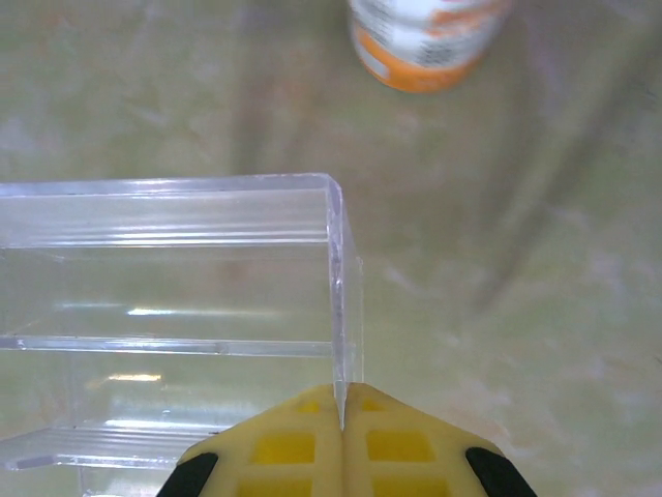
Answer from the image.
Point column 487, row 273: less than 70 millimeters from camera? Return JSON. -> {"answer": false}
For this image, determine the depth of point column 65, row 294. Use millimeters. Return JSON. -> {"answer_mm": 181}
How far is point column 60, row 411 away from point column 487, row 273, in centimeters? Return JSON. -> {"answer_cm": 20.2}
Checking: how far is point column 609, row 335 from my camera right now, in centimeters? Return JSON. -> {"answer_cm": 15.7}
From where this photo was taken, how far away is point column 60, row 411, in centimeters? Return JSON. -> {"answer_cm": 18.6}
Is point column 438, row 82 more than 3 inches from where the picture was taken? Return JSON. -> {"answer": true}
